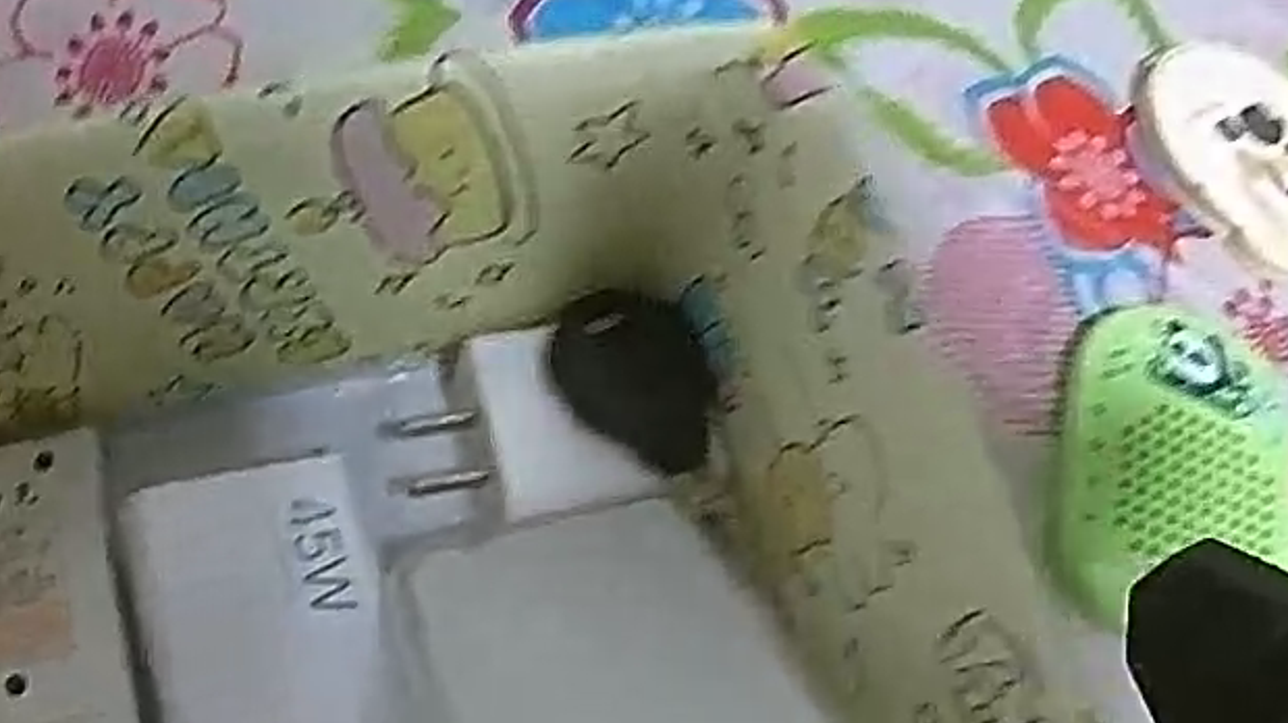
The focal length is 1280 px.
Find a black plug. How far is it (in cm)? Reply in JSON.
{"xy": [634, 381], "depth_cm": 24.1}
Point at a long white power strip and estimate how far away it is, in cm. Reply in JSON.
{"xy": [38, 703], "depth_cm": 22.1}
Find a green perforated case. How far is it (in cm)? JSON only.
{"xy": [1181, 466], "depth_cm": 27.4}
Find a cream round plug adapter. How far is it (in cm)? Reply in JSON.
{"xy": [1241, 156], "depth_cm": 31.6}
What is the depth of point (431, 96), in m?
0.199
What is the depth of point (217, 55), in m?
0.317
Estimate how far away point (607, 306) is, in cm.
24.8
